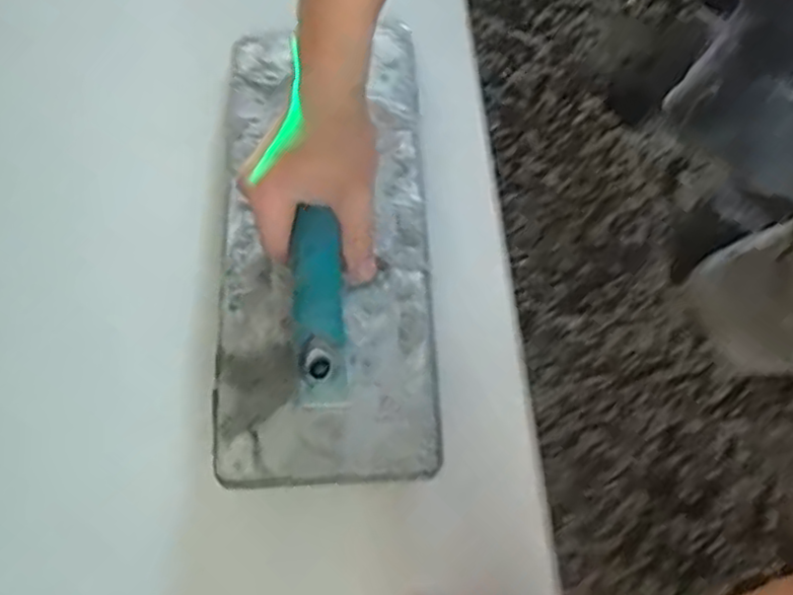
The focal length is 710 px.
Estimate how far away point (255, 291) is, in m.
0.44
